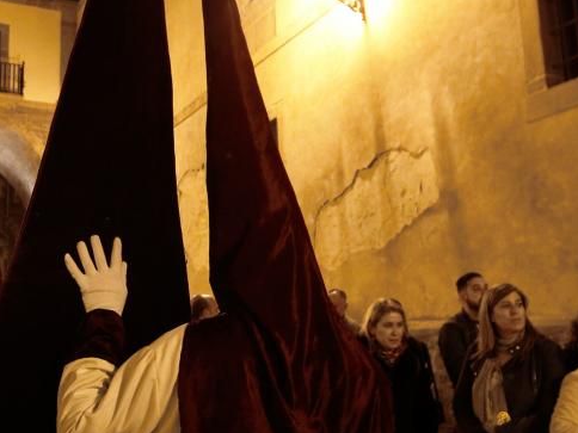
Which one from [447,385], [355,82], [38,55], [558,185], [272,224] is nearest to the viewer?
[272,224]

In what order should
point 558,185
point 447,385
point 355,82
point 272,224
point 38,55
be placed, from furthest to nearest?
point 38,55, point 355,82, point 447,385, point 558,185, point 272,224

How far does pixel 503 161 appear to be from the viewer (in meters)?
6.41

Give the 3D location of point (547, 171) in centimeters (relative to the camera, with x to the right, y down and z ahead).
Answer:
(215, -38, 600)

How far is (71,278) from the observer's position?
68.6 inches

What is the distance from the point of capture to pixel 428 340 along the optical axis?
7.02 meters

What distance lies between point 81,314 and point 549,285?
4.93m

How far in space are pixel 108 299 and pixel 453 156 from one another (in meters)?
5.74

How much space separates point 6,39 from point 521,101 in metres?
15.8

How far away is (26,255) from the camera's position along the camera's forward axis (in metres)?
1.71

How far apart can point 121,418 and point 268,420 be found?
1.06 feet

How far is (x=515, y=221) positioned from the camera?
20.5 ft

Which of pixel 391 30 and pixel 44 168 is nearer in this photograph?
pixel 44 168

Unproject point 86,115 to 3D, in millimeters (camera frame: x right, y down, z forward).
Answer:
(-570, -286, 1819)

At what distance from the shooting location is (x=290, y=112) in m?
9.69

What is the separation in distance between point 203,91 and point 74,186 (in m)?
10.0

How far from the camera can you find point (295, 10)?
385 inches

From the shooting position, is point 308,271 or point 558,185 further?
point 558,185

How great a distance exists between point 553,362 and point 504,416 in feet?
1.10

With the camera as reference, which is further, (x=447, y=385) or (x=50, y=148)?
(x=447, y=385)

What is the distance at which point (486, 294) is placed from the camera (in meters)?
3.49

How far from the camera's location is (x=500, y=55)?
6.52m

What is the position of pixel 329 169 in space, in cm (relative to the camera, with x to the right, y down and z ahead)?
(49, -60, 874)
